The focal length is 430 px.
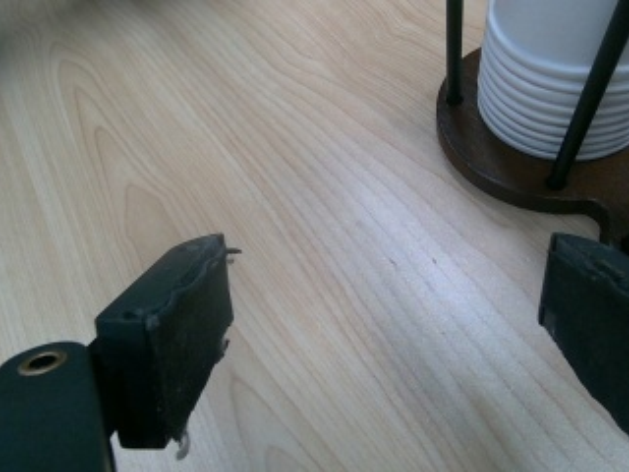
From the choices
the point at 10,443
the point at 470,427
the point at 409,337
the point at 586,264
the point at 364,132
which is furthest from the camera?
the point at 364,132

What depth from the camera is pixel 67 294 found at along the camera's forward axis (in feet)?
0.705

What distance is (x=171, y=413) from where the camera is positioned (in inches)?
2.77

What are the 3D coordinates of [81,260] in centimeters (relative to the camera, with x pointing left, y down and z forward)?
(11.6, 1.2, 22.4)

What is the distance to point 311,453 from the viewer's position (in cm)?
15.3

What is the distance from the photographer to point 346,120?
229mm

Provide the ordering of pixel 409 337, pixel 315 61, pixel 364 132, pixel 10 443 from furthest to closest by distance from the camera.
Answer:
pixel 315 61 → pixel 364 132 → pixel 409 337 → pixel 10 443

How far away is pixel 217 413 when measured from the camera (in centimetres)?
16.9

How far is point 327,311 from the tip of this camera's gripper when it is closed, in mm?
73

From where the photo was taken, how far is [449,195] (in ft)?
0.629

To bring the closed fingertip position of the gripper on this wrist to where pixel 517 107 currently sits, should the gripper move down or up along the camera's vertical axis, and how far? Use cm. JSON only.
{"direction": "up", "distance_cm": 5.8}

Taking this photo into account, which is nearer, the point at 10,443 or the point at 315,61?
the point at 10,443

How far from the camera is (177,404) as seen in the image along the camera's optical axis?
0.072m

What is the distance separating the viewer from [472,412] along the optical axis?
14.7cm

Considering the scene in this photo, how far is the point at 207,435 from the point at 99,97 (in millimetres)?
229

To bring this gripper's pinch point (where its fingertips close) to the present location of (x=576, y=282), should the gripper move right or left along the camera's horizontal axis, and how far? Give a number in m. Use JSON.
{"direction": "right", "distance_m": 0.033}

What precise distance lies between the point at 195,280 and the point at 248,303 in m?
0.112

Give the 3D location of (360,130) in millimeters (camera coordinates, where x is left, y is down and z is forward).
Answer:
(-25, -55, 223)

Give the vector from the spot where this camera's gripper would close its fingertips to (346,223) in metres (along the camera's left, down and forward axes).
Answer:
(0.003, -0.012, 0.086)

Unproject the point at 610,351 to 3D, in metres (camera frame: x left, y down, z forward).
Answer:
(-0.052, 0.020, 0.070)

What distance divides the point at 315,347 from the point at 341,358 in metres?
0.012

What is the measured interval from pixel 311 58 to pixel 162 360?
233 millimetres

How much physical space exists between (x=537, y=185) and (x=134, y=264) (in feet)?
0.617

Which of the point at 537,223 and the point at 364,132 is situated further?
the point at 364,132

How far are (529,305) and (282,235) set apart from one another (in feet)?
0.364

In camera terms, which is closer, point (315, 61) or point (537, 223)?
point (537, 223)

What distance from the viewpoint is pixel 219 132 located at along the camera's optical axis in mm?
247
